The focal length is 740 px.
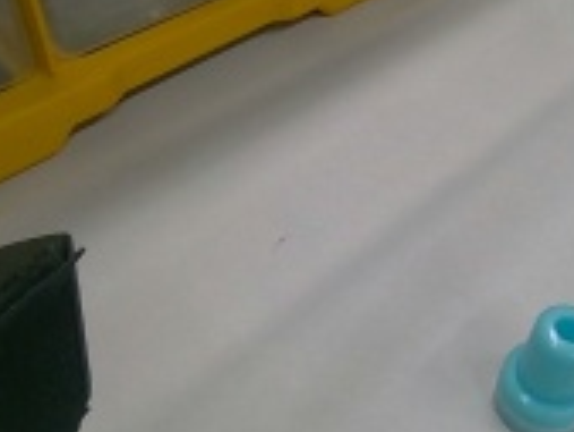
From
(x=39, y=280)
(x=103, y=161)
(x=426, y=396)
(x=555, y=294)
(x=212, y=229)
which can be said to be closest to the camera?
(x=39, y=280)

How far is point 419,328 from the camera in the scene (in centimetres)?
22.6

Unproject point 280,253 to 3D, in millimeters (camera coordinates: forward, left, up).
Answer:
(248, 2, -12)

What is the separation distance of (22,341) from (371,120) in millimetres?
229

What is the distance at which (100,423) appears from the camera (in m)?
0.207

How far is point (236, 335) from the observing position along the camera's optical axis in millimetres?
226

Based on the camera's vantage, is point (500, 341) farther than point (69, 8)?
No

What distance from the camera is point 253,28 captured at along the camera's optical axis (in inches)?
12.70

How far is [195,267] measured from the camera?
0.244 meters

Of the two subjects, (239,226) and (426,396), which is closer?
(426,396)

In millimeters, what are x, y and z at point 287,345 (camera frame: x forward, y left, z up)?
(223, -1, -39)

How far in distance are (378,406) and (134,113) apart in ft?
0.512

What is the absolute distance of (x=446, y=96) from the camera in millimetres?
305

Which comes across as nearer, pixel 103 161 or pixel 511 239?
pixel 511 239

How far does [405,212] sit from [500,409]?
0.081 meters

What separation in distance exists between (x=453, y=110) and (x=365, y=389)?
0.136m

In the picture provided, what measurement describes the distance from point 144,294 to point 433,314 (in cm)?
9.1

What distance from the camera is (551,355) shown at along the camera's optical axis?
0.180m

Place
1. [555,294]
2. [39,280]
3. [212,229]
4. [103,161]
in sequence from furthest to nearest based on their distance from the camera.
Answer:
[103,161] → [212,229] → [555,294] → [39,280]

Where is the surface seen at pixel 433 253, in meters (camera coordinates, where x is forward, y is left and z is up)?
(0.247, -0.050, -0.013)

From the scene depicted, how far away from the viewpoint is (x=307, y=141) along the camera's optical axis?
0.939ft

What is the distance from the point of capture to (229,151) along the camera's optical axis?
282 millimetres
